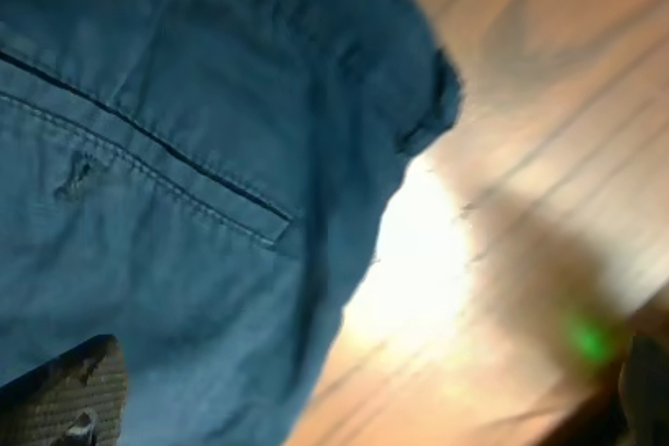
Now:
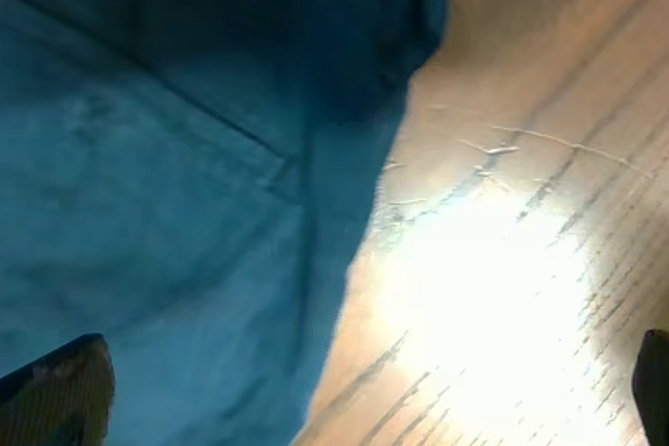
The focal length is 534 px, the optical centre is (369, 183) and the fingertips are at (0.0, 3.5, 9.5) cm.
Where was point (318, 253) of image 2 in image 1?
[322, 307]
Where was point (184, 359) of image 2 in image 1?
[174, 398]
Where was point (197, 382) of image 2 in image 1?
[186, 412]
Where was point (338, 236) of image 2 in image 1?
[342, 294]
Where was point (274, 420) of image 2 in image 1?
[261, 438]
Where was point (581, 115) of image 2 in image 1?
[545, 176]
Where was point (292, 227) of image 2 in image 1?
[291, 279]
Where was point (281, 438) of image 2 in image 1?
out of view
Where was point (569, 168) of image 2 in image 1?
[527, 218]
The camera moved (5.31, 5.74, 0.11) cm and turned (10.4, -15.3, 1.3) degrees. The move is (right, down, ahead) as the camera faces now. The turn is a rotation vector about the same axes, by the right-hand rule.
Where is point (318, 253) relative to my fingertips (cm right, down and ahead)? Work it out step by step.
Match in image 1: (322, 307)
Lens distortion: small
Without the rotation = (322, 307) rotated by (-10.4, 15.3, -1.3) degrees = (472, 417)
Parallax in y = 417 - 253 = 164 px
Pixels from centre = 417 - 183 = 234 px
Depth = (focal length * move down - pixels from centre * move ahead) / parallax = (534 * 5.74 - 234 * 0.11) / 164 = (3065.16 - 25.74) / 164 = 3039.42 / 164 = 18.5 cm
Right of the camera = (x - centre x) * depth / focal length = (318 - 369) * 18.5 / 534 = -1.8 cm
Down from the camera = (y - centre y) * depth / focal length = (253 - 183) * 18.5 / 534 = 2.4 cm
From the fingertips = (right, down, depth) - fingertips = (-1.8, 2.4, 18.5) - (0.0, 3.5, 9.5) = (-1.8, -1.1, 9.0) cm
Would closing now pinch that exact spot? no
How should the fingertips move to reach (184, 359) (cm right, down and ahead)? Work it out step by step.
Match in image 1: (174, 398)
Lens distortion: small
Without the rotation = (174, 398) rotated by (-10.4, 15.3, -1.3) degrees = (320, 507)
Parallax in y = 507 - 359 = 148 px
Pixels from centre = 507 - 183 = 324 px
Depth = (focal length * move down - pixels from centre * move ahead) / parallax = (534 * 5.74 - 324 * 0.11) / 148 = (3065.16 - 35.64) / 148 = 3029.52 / 148 = 20.5 cm
Right of the camera = (x - centre x) * depth / focal length = (184 - 369) * 20.5 / 534 = -7.1 cm
Down from the camera = (y - centre y) * depth / focal length = (359 - 183) * 20.5 / 534 = 6.8 cm
From the fingertips = (right, down, depth) - fingertips = (-7.1, 6.8, 20.5) - (0.0, 3.5, 9.5) = (-7.1, 3.3, 11.0) cm
Would closing now pinch that exact spot? no
